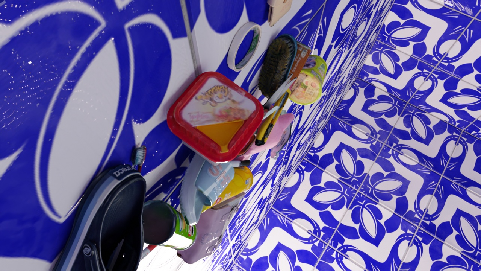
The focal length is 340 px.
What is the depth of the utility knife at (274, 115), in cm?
78.8
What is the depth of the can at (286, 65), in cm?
82.2
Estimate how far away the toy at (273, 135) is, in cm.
85.8
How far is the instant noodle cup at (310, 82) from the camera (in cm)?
97.3
